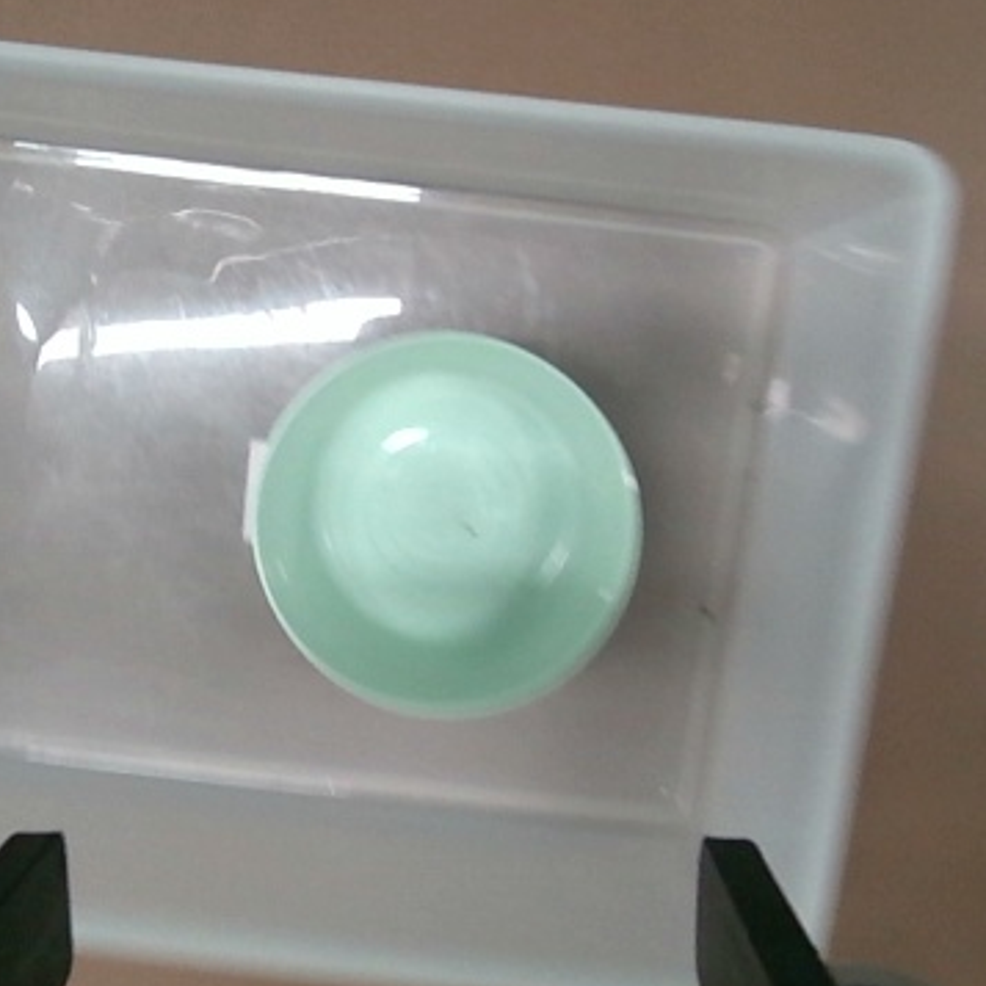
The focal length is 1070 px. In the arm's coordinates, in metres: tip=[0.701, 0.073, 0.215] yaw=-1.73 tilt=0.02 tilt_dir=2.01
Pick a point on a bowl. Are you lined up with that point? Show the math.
Bowl: pixel (446, 520)
Where the gripper would land: (432, 612)
Error right in the picture ≈ 0.005 m
Error up in the picture ≈ 0.033 m
Picture right, in the arm's axes = (cos(yaw), sin(yaw)) = (cos(-1.73), sin(-1.73)) = (-0.159, -0.987)
Picture up, in the arm's axes = (-sin(yaw), cos(yaw)) = (0.987, -0.159)
Move = error right · picture right + error up · picture up = 0.005 · (-0.159, -0.987) + 0.033 · (0.987, -0.159) = (0.032, -0.010) m
New position = tip + move = (0.701, 0.073) + (0.032, -0.010) = (0.733, 0.063) m
Length of the move = √(0.032² + (-0.010)²) = 0.034 m
Lined up (within 0.02 m)? 0.034 ≥ 0.02, so no
